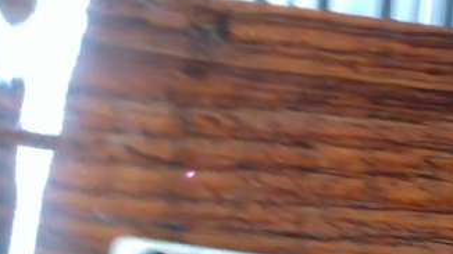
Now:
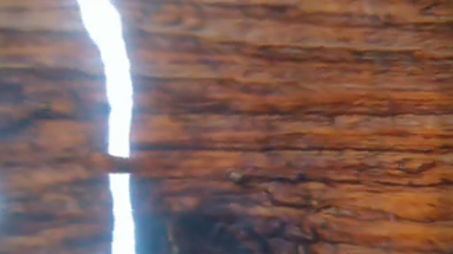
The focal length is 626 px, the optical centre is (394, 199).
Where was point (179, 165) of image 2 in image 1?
out of view
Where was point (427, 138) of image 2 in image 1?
[98, 118]
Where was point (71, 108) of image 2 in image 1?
out of view
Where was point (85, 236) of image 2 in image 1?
out of view
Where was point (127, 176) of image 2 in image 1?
out of view
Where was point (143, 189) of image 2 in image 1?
out of view
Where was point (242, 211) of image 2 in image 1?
out of view
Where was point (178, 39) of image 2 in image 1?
out of view
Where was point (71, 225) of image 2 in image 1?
out of view
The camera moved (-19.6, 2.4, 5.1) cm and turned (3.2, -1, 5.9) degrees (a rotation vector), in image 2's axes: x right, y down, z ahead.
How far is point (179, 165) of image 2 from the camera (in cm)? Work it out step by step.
Match in image 1: out of view, so can't triangulate
Depth by eye ≈ 34.0 cm
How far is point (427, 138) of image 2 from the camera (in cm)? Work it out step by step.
Match in image 1: (98, 118)
Lens distortion: small
Without the rotation = (98, 118) rotated by (-3.2, 1, -5.9) degrees = (108, 184)
Parallax in x = 108 − 427 = -319 px
Pixels from centre = 108 − 394 = -286 px
Depth = (focal length × move right − pixels from centre × move ahead) / parallax = (626 × (-19.6) − (-286) × 5.1) / (-319) = (-12269.6 − (-1458.6)) / (-319) = -10811 / (-319) = 33.9 cm
